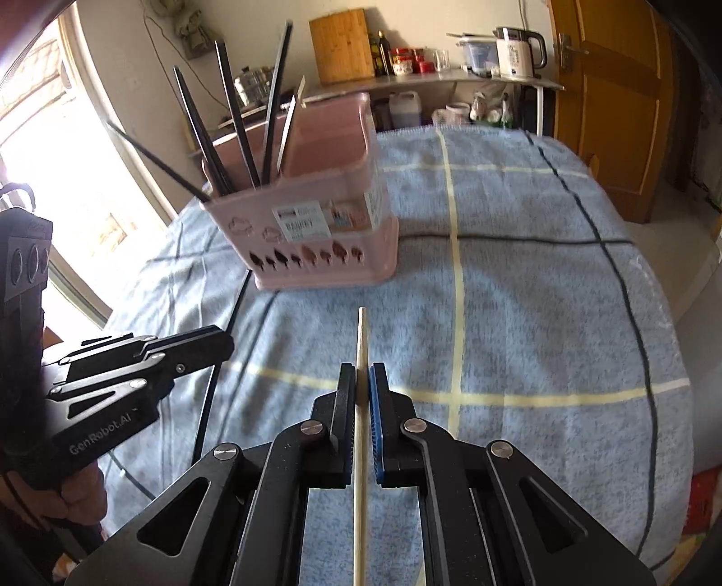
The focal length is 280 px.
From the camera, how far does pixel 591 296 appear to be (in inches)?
6.70

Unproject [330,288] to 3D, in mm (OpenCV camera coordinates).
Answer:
(-25, -13, 248)

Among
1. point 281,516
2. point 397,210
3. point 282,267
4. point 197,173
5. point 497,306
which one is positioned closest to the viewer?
point 281,516

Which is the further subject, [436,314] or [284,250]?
[284,250]

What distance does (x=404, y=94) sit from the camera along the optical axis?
109.6cm

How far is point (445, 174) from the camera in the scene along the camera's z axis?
0.323 meters

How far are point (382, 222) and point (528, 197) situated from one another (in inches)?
7.41

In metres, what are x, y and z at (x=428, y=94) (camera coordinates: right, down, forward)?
(0.371, -1.106, 1.137)

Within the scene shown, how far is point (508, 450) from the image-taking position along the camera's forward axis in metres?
0.063

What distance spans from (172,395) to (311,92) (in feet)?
4.663

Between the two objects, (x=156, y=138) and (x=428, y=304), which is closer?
(x=428, y=304)

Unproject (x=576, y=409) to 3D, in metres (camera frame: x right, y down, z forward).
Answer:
(0.143, 0.070, 0.130)

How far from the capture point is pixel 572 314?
0.552ft

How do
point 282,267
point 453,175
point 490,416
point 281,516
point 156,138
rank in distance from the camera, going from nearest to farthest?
1. point 281,516
2. point 490,416
3. point 282,267
4. point 453,175
5. point 156,138

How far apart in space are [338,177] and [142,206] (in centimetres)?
161.2

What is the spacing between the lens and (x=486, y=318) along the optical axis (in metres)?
0.189

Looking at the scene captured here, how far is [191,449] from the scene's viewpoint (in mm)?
181

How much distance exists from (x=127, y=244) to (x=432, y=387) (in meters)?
3.954

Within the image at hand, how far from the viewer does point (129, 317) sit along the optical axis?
0.324 m

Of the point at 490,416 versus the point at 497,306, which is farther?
the point at 497,306

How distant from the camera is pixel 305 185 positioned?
17.2 cm

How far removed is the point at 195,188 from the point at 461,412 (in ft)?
0.878

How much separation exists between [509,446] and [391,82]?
4.112ft
